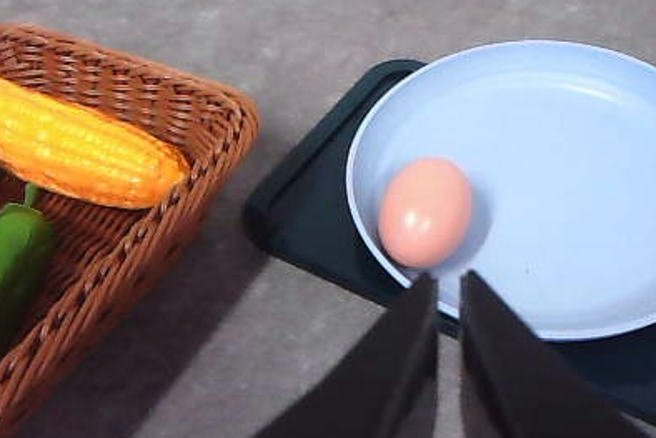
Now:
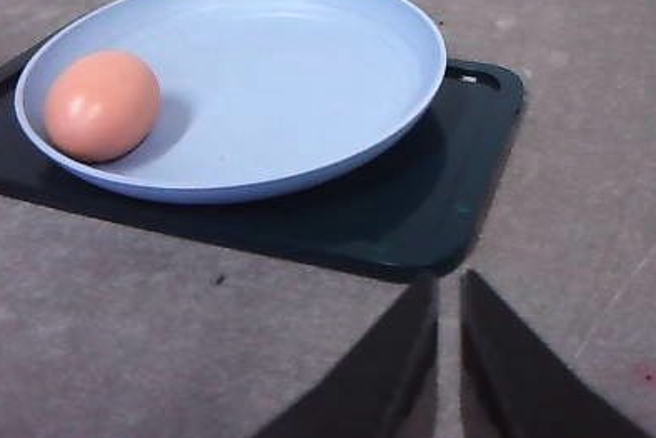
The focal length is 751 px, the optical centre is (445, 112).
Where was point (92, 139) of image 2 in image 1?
[421, 253]
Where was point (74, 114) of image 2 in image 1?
[407, 228]
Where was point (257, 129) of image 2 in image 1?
[554, 235]
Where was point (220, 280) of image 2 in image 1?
hidden
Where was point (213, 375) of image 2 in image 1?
out of view
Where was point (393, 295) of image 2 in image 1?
out of view
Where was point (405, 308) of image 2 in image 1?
on the gripper
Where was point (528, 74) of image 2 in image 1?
out of view
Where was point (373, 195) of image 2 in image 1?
out of view
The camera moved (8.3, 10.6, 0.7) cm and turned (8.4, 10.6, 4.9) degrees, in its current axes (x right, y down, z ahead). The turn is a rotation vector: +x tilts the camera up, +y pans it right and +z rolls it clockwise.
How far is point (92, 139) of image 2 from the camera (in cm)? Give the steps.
Same point in image 1: (421, 253)
Lens distortion: small
Without the rotation = (421, 253) rotated by (-8.4, -10.6, -4.9) degrees = (294, 384)
Disparity in y = 384 − 139 = 245 px
Pixels from centre = 384 − 112 = 272 px
Depth = (focal length × move down − pixels from centre × move ahead) / disparity = (751 × 10.6 − 272 × 0.7) / 245 = (7960.6 − 190.4) / 245 = 7770.2 / 245 = 31.7 cm
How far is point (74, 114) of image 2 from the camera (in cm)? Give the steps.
Same point in image 1: (407, 228)
Lens distortion: small
Without the rotation = (407, 228) rotated by (-8.4, -10.6, -4.9) degrees = (277, 358)
Disparity in y = 358 − 114 = 244 px
Pixels from centre = 358 − 112 = 246 px
Depth = (focal length × move down − pixels from centre × move ahead) / disparity = (751 × 10.6 − 246 × 0.7) / 244 = (7960.6 − 172.2) / 244 = 7788.4 / 244 = 31.9 cm
